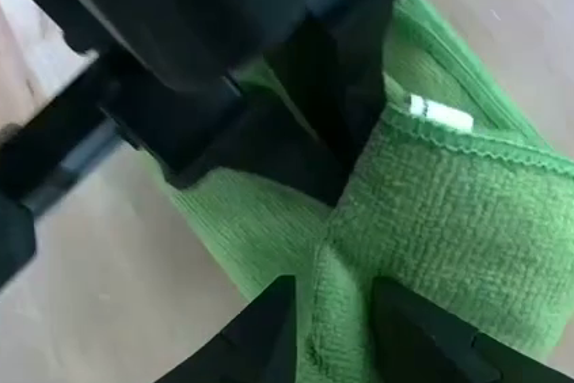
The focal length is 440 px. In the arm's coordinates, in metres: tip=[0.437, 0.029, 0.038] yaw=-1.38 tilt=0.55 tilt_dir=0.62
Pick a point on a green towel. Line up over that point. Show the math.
Green towel: pixel (482, 235)
Going straight down, the gripper lands at: (346, 296)
Gap right in the picture: about 0.031 m
Gap up in the picture: about 0.014 m
Picture right, in the arm's axes = (cos(yaw), sin(yaw)) = (cos(-1.38), sin(-1.38)) = (0.190, -0.982)
Picture up, in the arm's axes = (-sin(yaw), cos(yaw)) = (0.982, 0.190)
Move = gap right * picture right + gap up * picture up = 0.031 * (0.190, -0.982) + 0.014 * (0.982, 0.190) = (0.020, -0.028) m
New position = tip + move = (0.437, 0.029) + (0.020, -0.028) = (0.457, 0.001) m
Length of the move = sqrt(0.020^2 + (-0.028)^2) = 0.034 m
Lined up before the move (within 0.02 m)? 0.034 >= 0.02, so no
